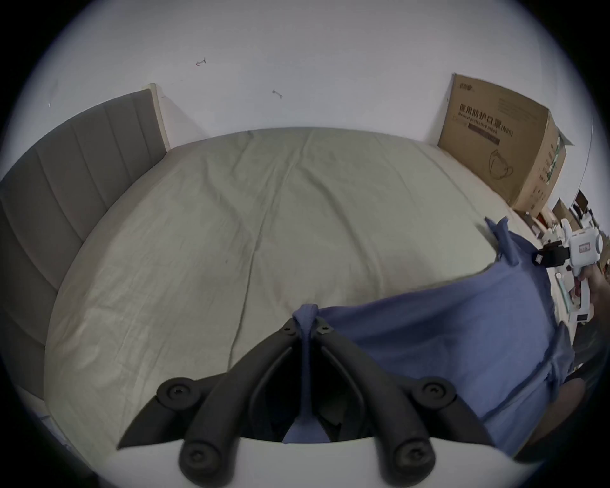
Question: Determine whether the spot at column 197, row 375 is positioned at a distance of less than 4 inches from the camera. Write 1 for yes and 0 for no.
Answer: 0

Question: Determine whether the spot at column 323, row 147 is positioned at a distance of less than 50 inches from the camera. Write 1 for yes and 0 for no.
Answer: 1

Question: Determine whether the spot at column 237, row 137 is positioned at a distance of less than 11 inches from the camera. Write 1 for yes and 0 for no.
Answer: 0

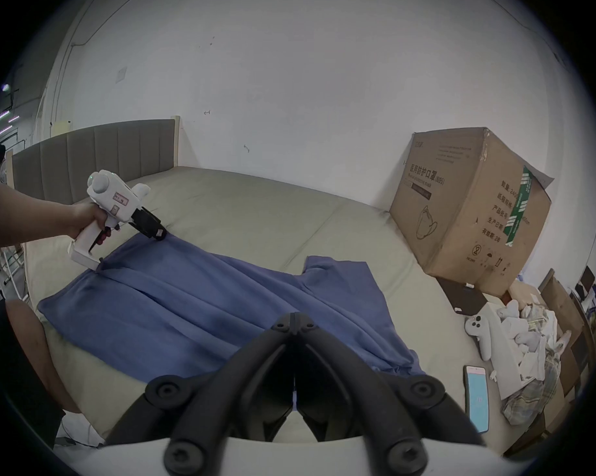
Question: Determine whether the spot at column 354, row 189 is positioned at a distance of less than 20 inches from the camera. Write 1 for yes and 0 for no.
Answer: 0

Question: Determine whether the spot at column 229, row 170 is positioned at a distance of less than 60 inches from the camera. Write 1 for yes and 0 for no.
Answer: 1

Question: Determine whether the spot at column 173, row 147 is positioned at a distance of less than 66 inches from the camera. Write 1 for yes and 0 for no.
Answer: 1

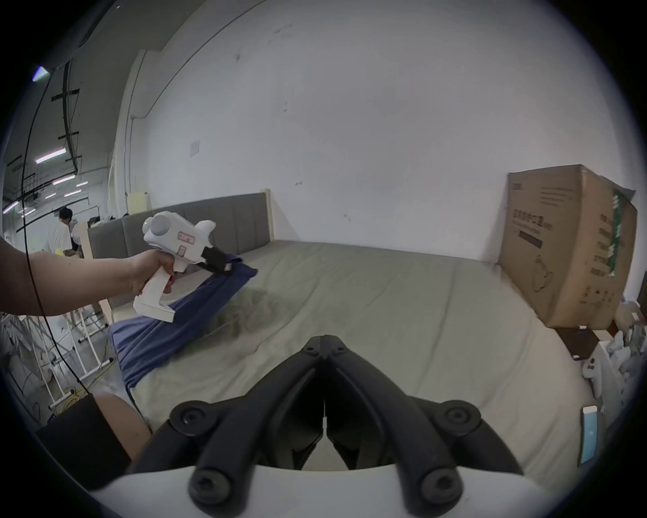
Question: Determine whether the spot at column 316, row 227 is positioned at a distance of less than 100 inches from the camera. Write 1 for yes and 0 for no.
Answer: 1

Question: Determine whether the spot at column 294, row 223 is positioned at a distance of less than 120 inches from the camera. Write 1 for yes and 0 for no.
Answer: 1

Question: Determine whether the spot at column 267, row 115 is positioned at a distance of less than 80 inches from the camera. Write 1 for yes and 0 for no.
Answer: 1

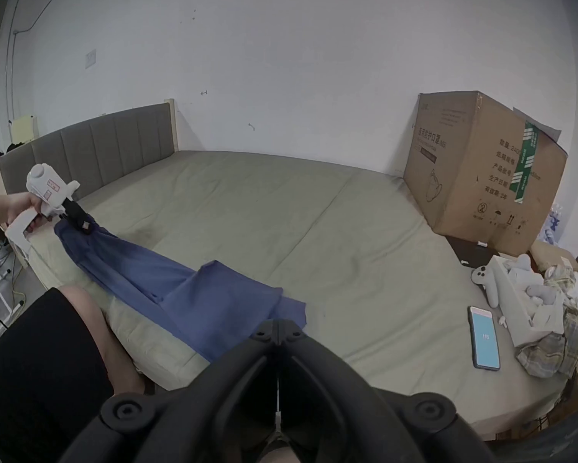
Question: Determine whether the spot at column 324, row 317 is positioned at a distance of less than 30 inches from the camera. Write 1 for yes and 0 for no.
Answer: 1

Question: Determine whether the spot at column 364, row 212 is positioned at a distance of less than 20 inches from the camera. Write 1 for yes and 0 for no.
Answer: 0

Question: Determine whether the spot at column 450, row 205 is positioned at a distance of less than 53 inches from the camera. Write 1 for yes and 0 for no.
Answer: 1

